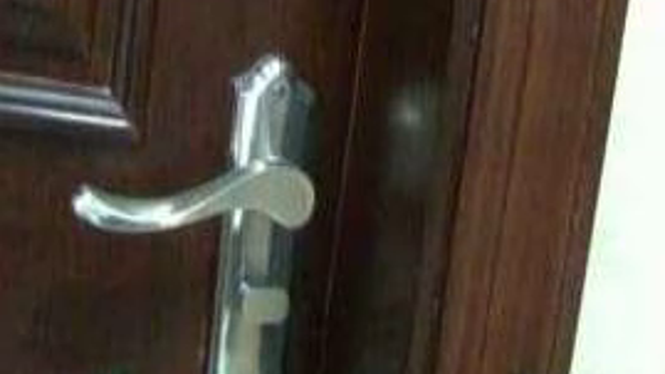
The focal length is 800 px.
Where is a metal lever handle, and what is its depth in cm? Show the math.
Location: (265, 189)
Opposite edges: (75, 199), (312, 194)
Size in the image = √((312 − 75)² + (199 − 194)²) = 237 px
Actual size ≈ 11.3 cm
Depth = focal length × actual size ÷ size in the image = 800 × 11.3 ÷ 237 = 38.1 cm
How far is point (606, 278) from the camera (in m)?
0.395
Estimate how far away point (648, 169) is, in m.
0.396
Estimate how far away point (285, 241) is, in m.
0.420
